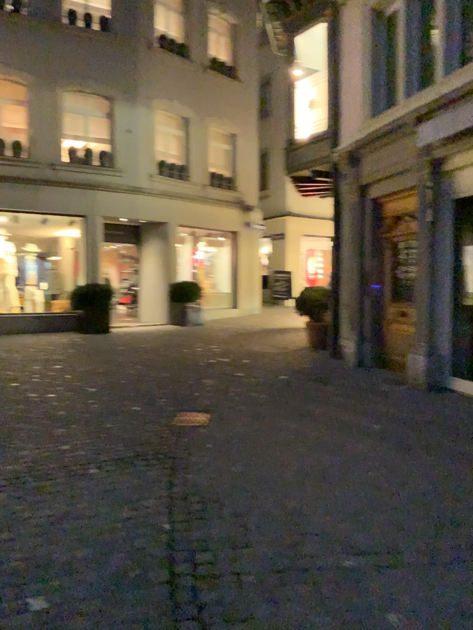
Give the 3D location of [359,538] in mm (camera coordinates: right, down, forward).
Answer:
(625, 1162, 2631)

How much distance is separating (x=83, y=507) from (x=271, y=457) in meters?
1.41

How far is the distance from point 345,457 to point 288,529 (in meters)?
1.17

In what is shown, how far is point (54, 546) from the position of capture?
2553 mm

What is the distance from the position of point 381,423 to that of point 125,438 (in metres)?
2.20

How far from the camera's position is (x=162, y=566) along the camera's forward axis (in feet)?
7.91

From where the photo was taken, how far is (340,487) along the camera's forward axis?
3.30 m

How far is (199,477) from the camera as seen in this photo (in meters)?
3.47

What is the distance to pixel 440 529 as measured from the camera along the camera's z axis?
2715 mm

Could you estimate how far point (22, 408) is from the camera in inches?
196

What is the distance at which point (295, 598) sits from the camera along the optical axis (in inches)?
85.4

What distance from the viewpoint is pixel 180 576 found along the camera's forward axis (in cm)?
234

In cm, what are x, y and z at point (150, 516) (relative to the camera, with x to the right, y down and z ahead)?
(-47, 116, 290)

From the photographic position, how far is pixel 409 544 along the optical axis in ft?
8.43

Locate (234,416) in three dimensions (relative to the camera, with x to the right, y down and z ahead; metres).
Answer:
(-0.01, 1.03, 4.98)
